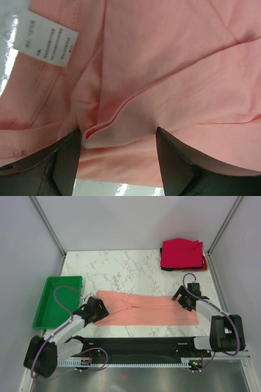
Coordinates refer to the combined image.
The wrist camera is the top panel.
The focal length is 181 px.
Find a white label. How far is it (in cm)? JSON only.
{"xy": [45, 38], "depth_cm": 12.3}
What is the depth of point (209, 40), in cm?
15.5
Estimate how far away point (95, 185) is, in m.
0.185
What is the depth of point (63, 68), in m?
0.134
